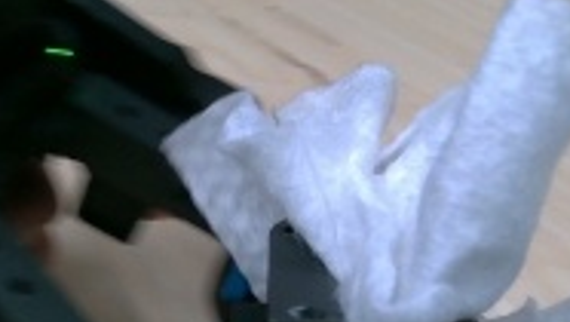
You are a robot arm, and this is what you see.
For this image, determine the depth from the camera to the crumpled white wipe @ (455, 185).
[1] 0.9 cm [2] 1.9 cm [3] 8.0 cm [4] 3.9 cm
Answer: [3] 8.0 cm
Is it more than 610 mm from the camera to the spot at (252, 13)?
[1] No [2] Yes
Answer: [1] No
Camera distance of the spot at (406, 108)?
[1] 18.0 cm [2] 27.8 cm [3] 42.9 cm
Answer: [2] 27.8 cm
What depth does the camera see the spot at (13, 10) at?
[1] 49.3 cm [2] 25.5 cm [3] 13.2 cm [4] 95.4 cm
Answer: [3] 13.2 cm
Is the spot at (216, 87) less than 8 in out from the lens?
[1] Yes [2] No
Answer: [1] Yes
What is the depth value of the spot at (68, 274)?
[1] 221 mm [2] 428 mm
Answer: [1] 221 mm
